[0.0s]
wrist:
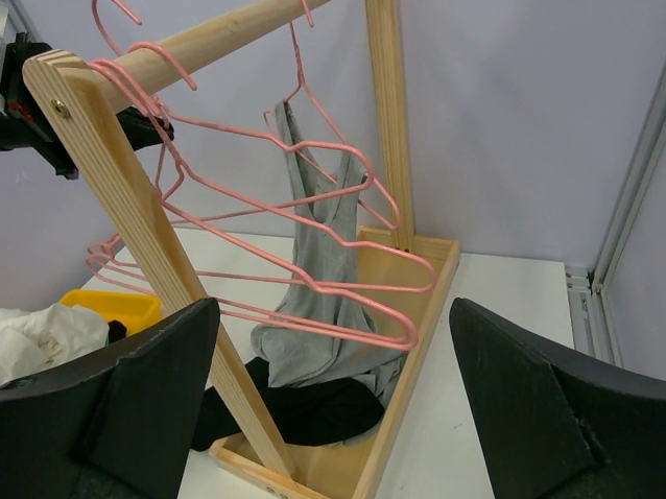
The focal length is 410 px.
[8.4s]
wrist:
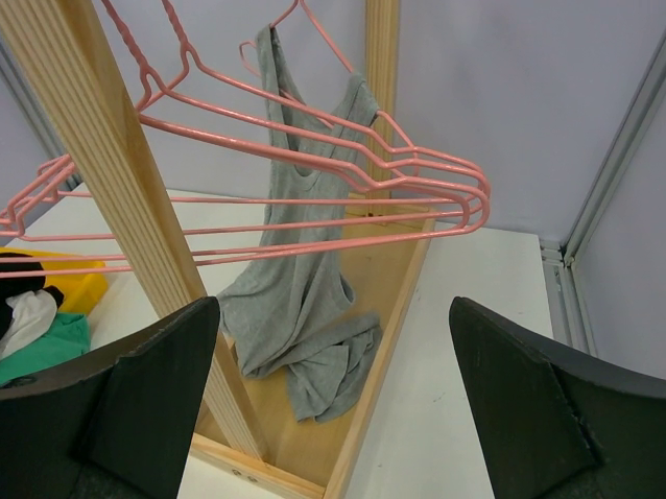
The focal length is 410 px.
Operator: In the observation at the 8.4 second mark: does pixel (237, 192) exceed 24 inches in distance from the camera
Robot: yes
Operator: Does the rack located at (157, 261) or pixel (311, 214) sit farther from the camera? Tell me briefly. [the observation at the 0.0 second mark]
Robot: I think pixel (311, 214).
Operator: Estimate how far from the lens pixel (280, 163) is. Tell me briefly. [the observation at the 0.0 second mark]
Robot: Pixel (280, 163) sits about 36.0 inches away.
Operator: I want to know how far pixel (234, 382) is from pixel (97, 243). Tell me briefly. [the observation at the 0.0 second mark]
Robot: That's roughly 35.1 inches.
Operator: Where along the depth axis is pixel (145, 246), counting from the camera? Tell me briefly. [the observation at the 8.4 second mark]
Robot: Roughly 10.1 inches from the viewpoint.
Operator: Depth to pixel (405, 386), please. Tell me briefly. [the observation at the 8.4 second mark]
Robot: 23.7 inches or so.
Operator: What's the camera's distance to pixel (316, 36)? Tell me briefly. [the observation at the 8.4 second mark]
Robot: It's about 26.8 inches away.
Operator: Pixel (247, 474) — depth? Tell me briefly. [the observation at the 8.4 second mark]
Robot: Depth: 19.3 inches.
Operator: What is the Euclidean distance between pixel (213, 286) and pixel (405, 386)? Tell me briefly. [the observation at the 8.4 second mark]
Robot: It's about 15.5 inches.
